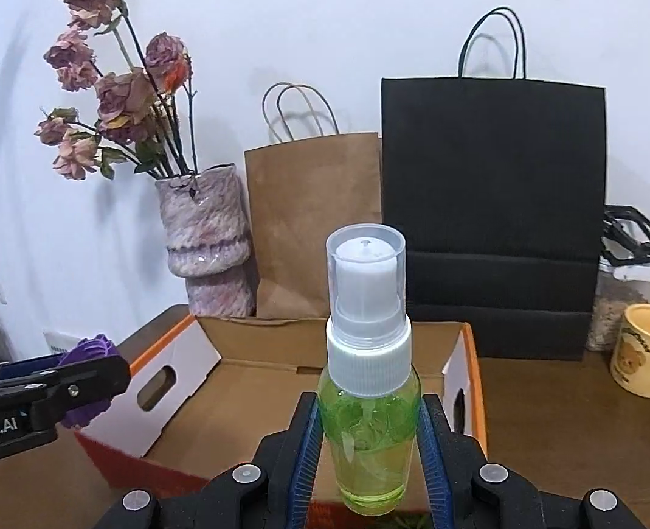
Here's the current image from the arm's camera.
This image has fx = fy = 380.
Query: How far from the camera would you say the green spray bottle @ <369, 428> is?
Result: 0.097 metres.
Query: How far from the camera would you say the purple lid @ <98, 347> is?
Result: 0.174 metres.
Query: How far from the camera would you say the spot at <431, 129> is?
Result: 0.371 metres.
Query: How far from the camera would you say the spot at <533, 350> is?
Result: 0.387 metres.
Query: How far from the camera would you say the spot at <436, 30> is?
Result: 0.413 metres.
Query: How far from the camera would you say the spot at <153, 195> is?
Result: 0.659 metres.
